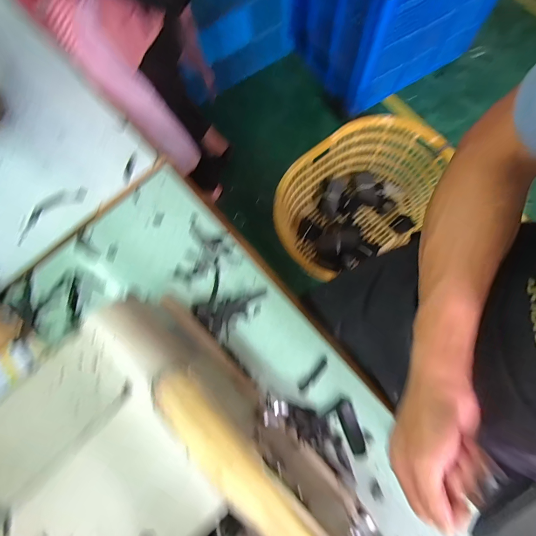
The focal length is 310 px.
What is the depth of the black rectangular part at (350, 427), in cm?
41.2
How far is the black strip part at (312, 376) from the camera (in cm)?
42.9
